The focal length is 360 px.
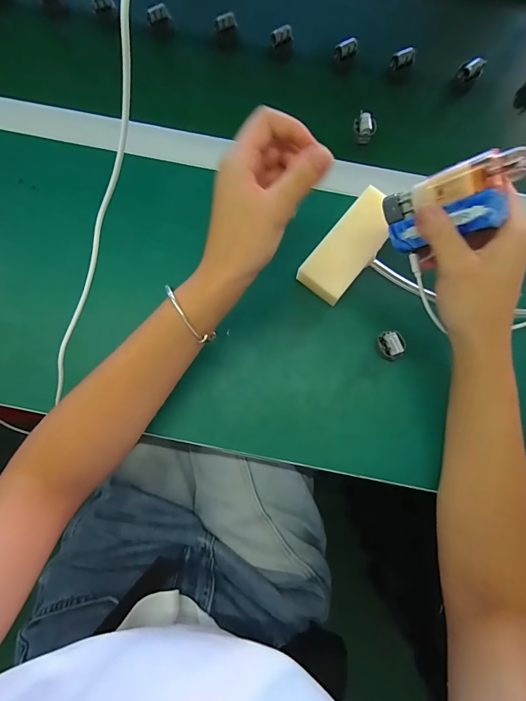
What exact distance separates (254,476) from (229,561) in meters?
0.097

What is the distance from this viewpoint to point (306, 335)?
0.373 m

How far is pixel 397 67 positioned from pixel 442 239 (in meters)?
0.316

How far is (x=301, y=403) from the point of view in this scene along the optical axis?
359mm

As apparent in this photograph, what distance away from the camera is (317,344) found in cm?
37.1

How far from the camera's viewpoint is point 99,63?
1.575 feet

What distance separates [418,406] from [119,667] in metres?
0.306

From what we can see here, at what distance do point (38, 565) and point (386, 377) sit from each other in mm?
331

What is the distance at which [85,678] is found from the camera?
21.6 cm

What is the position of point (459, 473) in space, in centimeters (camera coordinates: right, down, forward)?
(16.9, 10.7, 31.1)

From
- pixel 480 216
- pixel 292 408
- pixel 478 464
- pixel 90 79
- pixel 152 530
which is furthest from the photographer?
pixel 90 79

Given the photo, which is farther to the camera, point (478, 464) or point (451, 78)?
point (451, 78)

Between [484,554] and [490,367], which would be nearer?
[490,367]

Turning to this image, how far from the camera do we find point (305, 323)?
0.377 m

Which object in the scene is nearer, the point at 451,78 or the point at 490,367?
the point at 490,367

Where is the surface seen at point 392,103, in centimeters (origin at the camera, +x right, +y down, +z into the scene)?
(16.1, -30.7, 44.7)

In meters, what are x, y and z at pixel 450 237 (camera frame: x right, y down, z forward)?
(0.136, -0.082, 0.262)

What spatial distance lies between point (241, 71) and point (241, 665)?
2.067ft

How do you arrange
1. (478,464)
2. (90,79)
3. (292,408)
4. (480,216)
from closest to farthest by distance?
(480,216) → (478,464) → (292,408) → (90,79)

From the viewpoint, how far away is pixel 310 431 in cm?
35.8

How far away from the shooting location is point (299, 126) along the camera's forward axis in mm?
262

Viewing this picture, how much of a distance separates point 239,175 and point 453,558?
0.371m

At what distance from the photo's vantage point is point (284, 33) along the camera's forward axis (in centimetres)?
43.1
